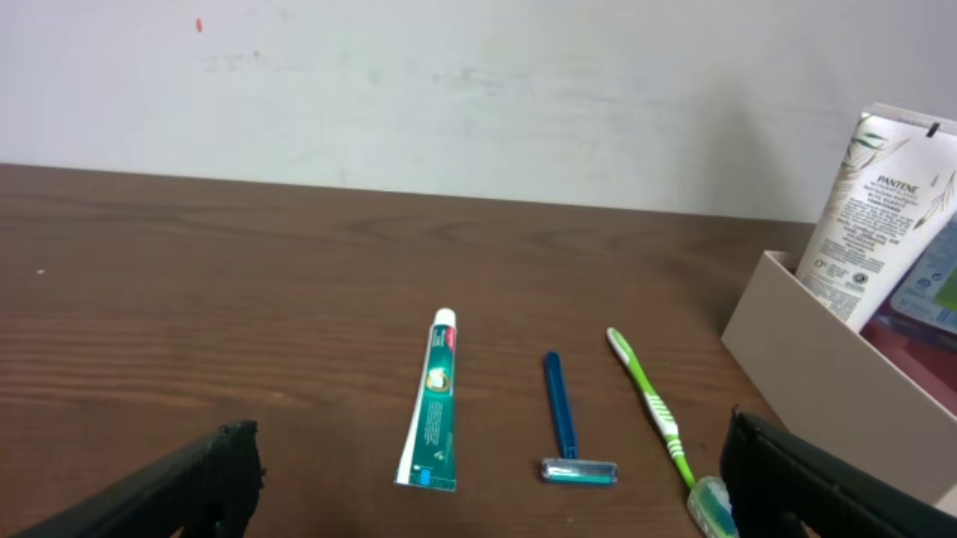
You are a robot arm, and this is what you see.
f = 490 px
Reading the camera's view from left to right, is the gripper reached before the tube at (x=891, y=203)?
yes
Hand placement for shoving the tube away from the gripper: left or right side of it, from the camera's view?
left
